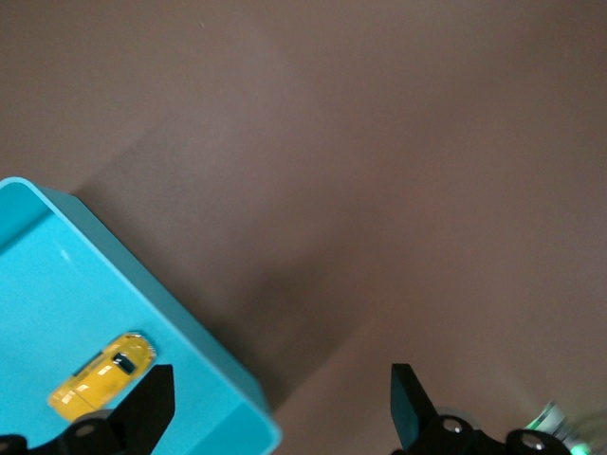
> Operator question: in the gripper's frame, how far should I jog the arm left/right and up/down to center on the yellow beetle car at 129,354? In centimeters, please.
left by 17.4 centimeters, down by 8.4 centimeters
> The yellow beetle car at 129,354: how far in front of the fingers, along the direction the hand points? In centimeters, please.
approx. 20.7 centimeters
